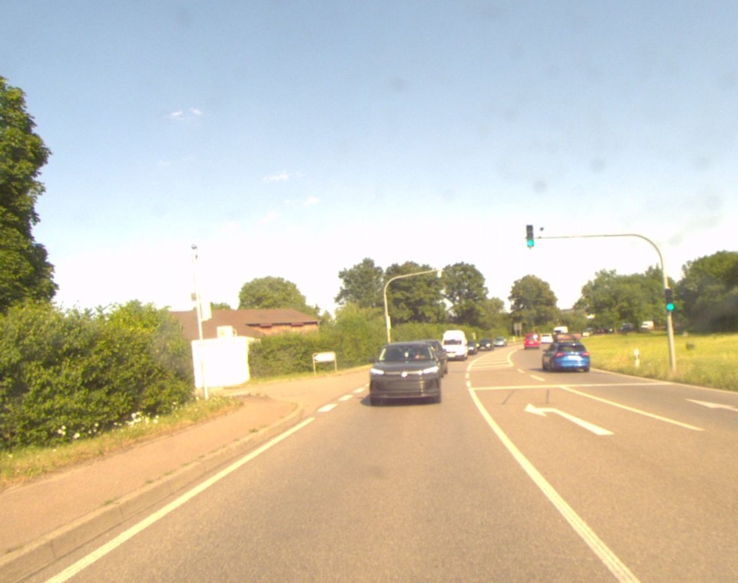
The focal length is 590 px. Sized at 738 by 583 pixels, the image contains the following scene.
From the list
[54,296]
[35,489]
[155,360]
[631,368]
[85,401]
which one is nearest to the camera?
[35,489]

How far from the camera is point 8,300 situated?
46.5ft

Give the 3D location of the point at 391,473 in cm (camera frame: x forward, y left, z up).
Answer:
(749, -32, -237)

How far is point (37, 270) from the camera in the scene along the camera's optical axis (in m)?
16.1

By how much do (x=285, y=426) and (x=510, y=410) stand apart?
209 inches

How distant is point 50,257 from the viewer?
55.3ft

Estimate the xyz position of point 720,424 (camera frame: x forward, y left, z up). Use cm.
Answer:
(988, -628, -236)

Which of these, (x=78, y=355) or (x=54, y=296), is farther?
(x=54, y=296)

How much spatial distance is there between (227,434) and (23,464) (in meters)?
3.19

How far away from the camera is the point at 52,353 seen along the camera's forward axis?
946cm

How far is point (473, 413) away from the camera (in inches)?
519

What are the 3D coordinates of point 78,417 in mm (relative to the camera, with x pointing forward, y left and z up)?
(9469, 4505, -2016)

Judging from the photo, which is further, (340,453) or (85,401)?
(85,401)

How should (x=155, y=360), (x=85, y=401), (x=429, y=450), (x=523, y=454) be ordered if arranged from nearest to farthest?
1. (x=523, y=454)
2. (x=429, y=450)
3. (x=85, y=401)
4. (x=155, y=360)

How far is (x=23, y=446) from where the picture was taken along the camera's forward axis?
27.6ft

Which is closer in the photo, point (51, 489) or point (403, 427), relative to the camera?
point (51, 489)

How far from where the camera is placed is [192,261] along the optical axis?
18218mm

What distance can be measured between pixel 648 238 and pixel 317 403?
13975 mm

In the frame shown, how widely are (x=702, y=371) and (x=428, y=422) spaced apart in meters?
11.5

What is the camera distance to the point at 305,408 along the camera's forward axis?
16.2 metres

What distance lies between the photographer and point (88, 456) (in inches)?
331

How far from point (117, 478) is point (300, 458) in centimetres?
264

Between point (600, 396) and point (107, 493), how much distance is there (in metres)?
12.8
